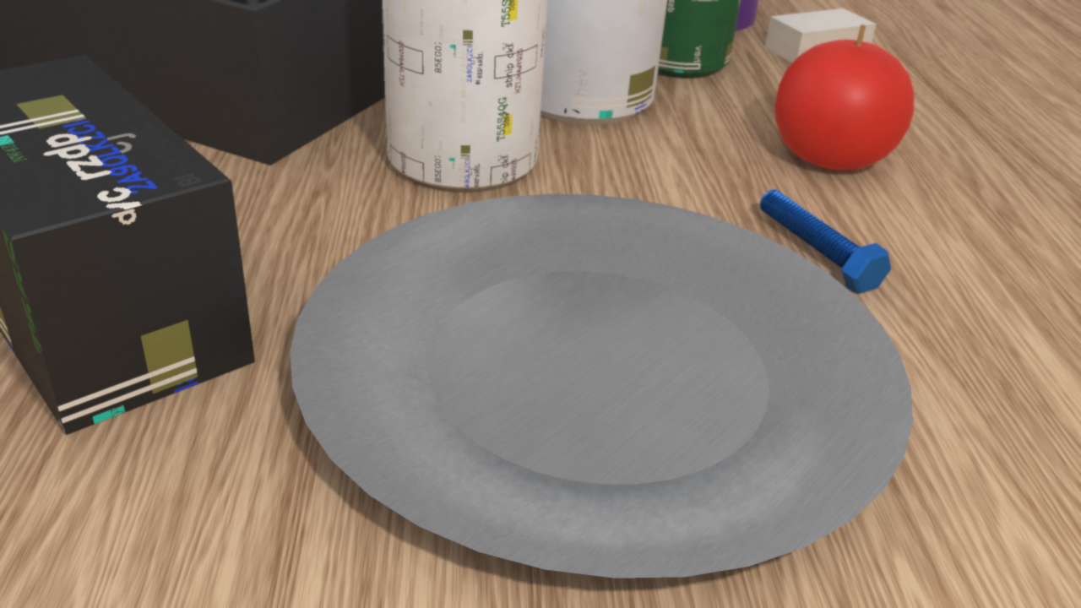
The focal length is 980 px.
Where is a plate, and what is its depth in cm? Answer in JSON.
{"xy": [601, 386], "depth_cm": 34.3}
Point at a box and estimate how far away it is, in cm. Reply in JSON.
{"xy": [111, 247], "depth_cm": 29.2}
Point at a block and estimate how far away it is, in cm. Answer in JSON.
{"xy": [813, 30], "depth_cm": 62.5}
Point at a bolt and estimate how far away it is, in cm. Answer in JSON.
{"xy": [830, 243], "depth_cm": 41.9}
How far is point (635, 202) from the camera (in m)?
0.433
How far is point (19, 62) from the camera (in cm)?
51.6
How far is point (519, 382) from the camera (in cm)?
34.2
